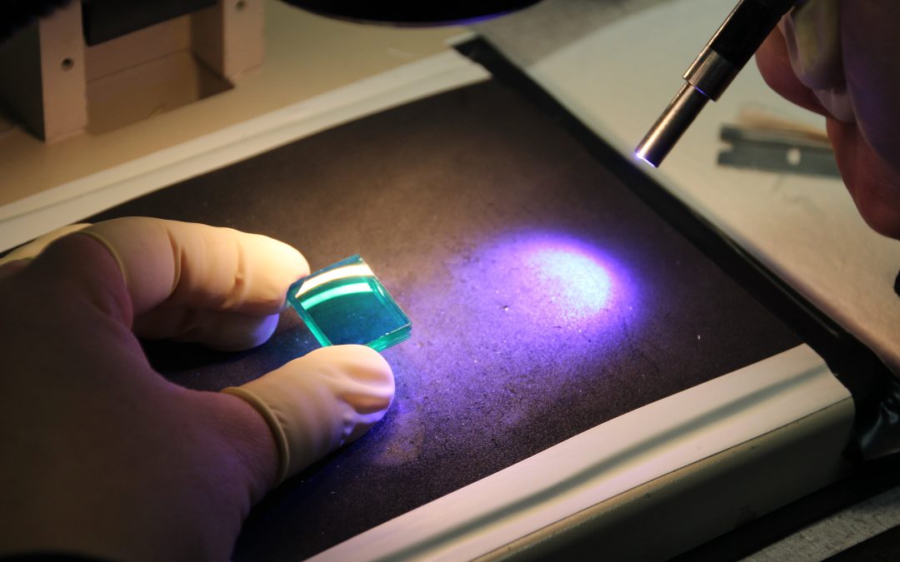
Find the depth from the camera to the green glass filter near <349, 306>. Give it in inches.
15.3
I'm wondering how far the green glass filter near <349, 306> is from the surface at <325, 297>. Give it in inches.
0.3
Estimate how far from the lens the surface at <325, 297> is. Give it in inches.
15.3
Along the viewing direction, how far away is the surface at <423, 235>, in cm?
42.6
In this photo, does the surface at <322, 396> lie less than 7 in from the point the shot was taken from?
No.
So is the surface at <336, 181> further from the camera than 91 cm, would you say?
No.
